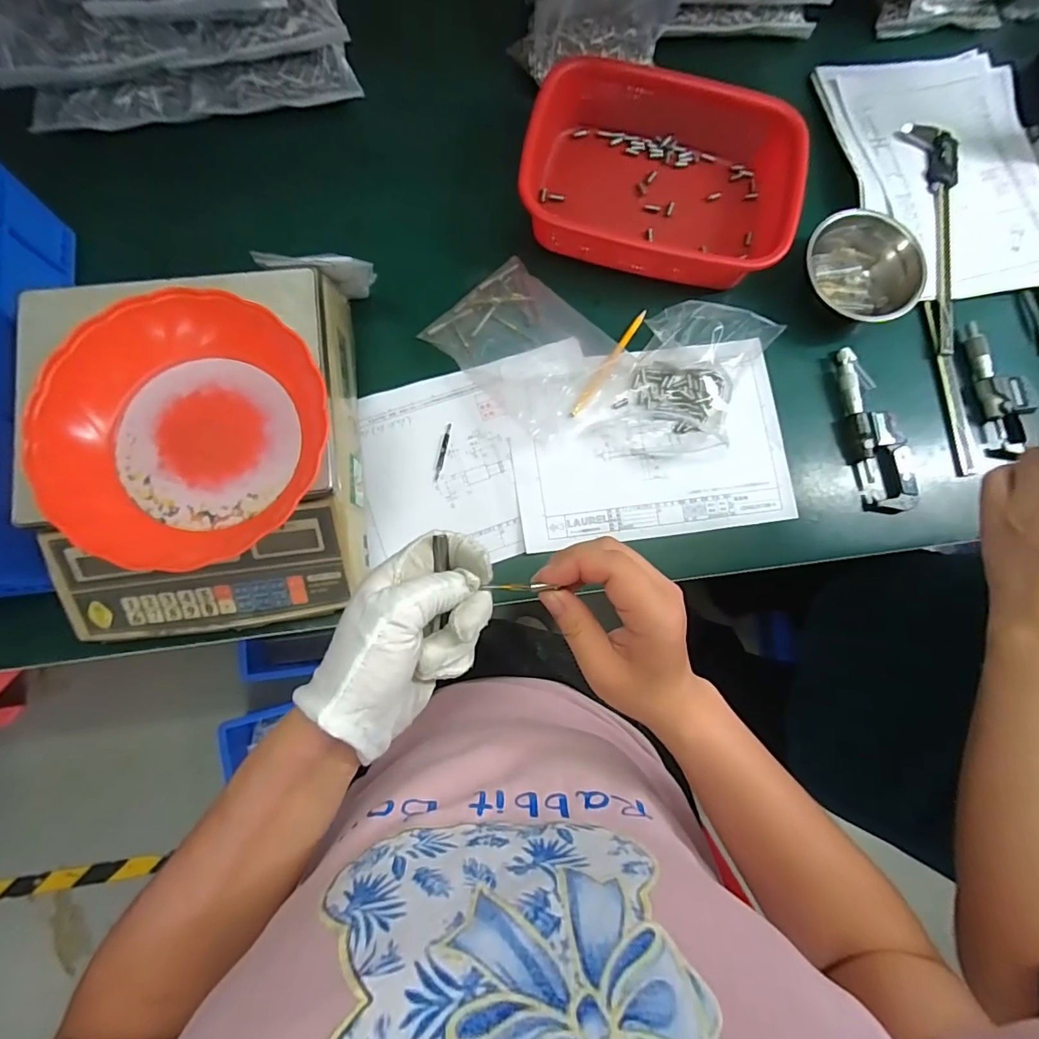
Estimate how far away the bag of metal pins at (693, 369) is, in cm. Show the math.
Endpoints: (716, 303), (633, 456)
Real span ~ 18.4 cm
Span in pixels = sqrt((716 - 633)**2 + (456 - 303)**2) = 174 px
Focal length ~ 510 px
Depth = focal length * real span / span in pixels = 510 * 18.4 / 174 = 53.9 cm
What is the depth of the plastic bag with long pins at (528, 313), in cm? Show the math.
Endpoints: (499, 267), (603, 356)
Real span ~ 15.4 cm
Span in pixels = sqrt((603 - 499)**2 + (356 - 267)**2) = 137 px
Depth = focal length * real span / span in pixels = 510 * 15.4 / 137 = 57.3 cm
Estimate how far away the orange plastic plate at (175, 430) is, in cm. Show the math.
Endpoints: (22, 430), (329, 430)
Real span ~ 24.4 cm
Span in pixels = 329 - 22 = 307 px
Depth = focal length * real span / span in pixels = 510 * 24.4 / 307 = 40.5 cm
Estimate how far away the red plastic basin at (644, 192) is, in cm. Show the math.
Endpoints: (523, 145), (803, 205)
Real span ~ 31.9 cm
Span in pixels = sqrt((803 - 523)**2 + (205 - 145)**2) = 286 px
Depth = focal length * real span / span in pixels = 510 * 31.9 / 286 = 56.9 cm
